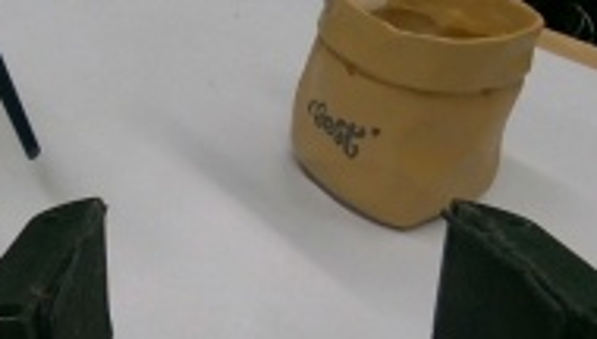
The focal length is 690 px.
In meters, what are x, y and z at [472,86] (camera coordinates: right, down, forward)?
(0.057, -0.027, 0.238)

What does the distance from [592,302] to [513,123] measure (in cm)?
29.3

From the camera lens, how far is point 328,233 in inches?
10.22

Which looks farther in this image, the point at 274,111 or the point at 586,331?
the point at 274,111

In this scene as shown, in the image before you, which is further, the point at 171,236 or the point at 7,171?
the point at 7,171

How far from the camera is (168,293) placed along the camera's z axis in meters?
0.220

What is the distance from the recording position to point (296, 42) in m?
0.419

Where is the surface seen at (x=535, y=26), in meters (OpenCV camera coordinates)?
(0.078, -0.047, 0.242)

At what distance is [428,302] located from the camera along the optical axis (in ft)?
0.765

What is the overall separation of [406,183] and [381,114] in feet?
0.091

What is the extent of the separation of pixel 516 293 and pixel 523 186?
23.4 cm

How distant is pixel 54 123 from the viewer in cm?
30.5

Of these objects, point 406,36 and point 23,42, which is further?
point 23,42

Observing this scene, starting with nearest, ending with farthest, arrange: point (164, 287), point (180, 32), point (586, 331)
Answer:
point (586, 331), point (164, 287), point (180, 32)

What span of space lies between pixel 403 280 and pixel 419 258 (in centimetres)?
1.6

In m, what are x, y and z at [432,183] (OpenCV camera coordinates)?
(0.048, 0.006, 0.256)

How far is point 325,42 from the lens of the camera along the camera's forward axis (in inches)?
10.37

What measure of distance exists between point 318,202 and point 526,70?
8.8 cm

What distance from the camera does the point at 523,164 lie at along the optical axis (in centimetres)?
32.2

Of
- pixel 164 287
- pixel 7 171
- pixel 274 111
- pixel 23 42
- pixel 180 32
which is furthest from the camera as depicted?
pixel 180 32

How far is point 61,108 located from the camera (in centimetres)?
31.9

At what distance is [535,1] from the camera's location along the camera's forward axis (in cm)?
154.6

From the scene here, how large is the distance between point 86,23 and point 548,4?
65.00 inches
